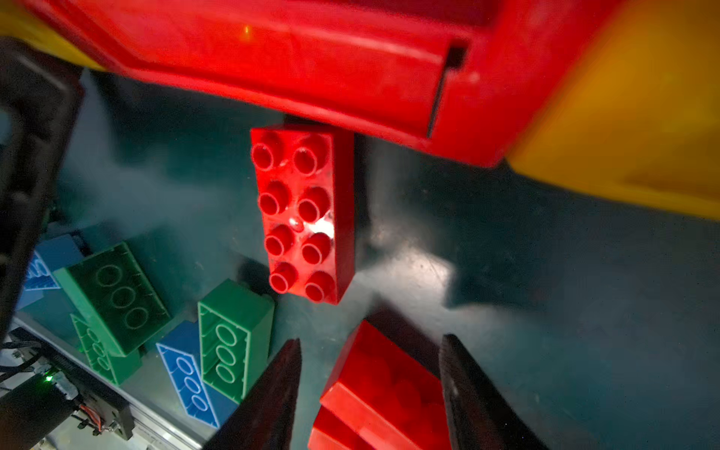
Does the green lego near (x=233, y=311) appear somewhere other than right of the photo's centre?
=> yes
If the green lego near (x=233, y=311) were pushed a little toward the left edge of the frame, would it get farther from the centre?
=> yes
Would the red lego near (x=301, y=156) lead if the red lego near (x=301, y=156) and the green lego near (x=233, y=311) got reeled in toward the camera together?
=> yes
